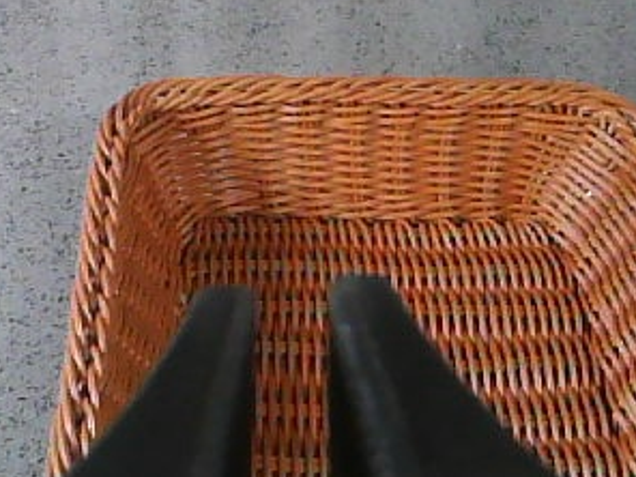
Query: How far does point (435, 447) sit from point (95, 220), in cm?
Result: 34 centimetres
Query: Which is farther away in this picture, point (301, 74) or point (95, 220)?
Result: point (301, 74)
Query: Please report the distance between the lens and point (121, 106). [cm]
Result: 45 centimetres
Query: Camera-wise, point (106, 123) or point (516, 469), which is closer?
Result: point (516, 469)
